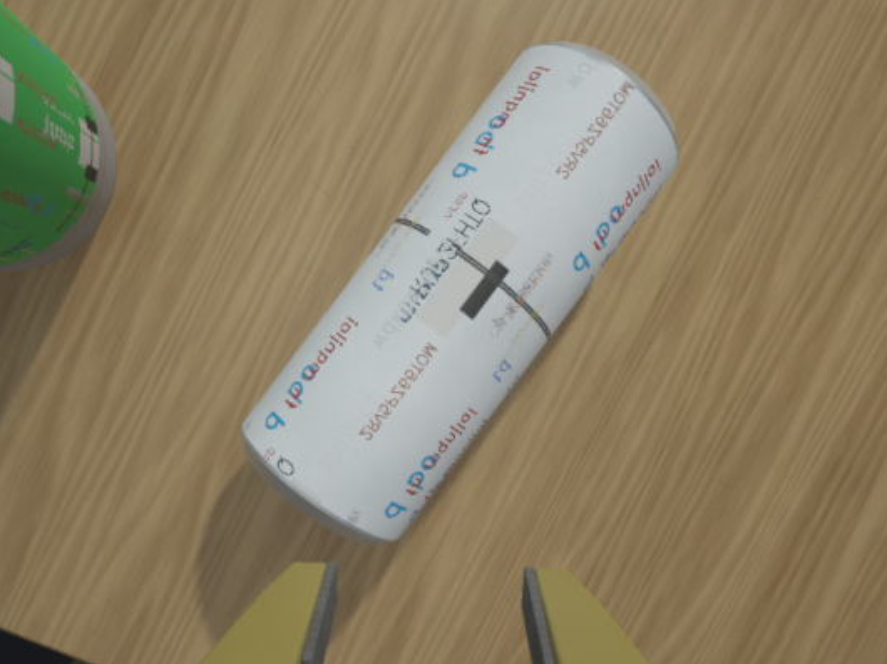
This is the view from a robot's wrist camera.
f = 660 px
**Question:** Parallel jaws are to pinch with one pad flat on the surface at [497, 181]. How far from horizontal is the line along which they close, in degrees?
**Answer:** 62°

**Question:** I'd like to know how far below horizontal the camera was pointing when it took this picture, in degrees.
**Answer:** 81°

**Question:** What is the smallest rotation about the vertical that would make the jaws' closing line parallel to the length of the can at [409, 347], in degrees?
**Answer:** 54°

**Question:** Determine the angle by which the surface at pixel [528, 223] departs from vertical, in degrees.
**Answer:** 88°

